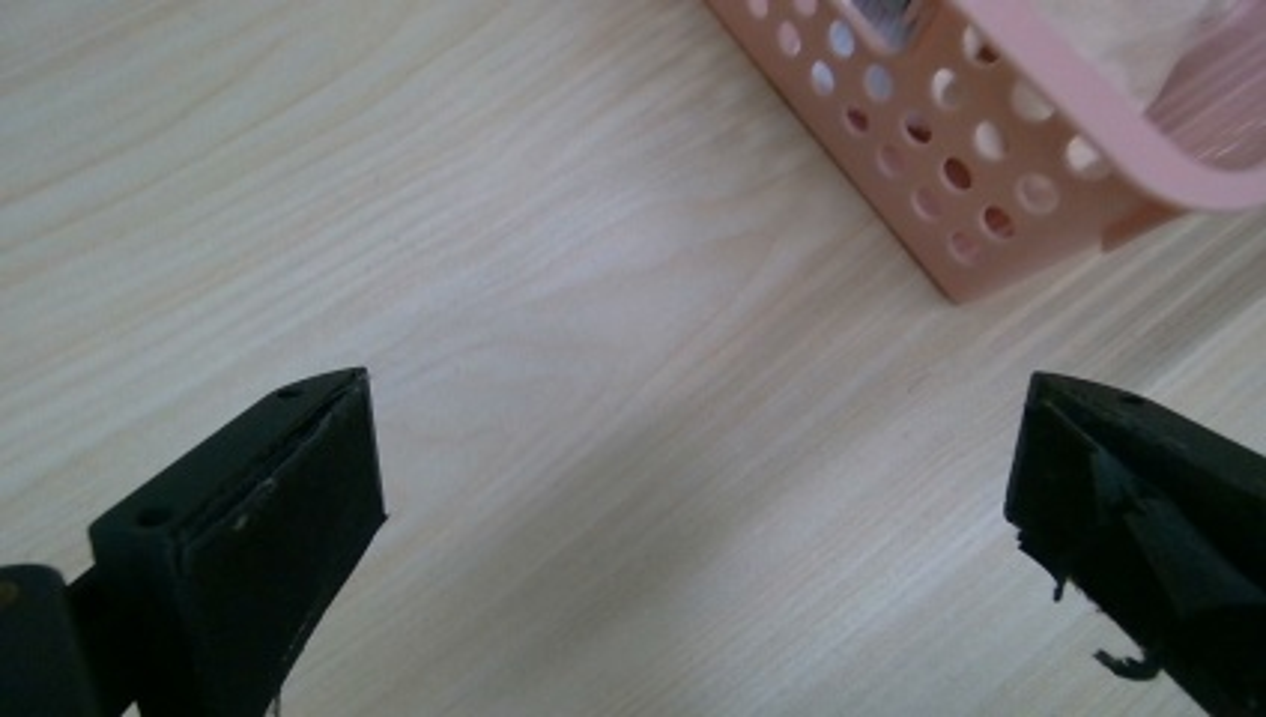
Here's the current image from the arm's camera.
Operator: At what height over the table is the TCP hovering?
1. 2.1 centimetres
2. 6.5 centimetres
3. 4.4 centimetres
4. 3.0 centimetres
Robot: 2
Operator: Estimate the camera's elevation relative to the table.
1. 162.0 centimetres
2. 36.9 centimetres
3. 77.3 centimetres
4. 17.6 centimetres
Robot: 4
